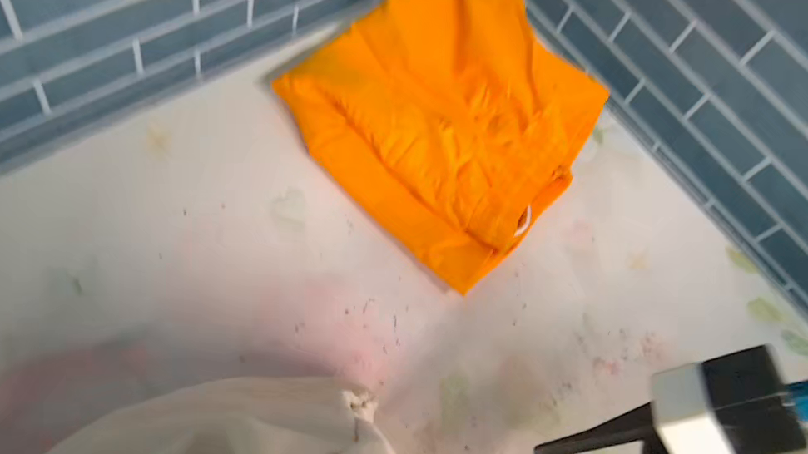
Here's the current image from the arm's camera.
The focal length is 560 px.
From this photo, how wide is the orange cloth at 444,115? 280 mm
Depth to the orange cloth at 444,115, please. 575 mm
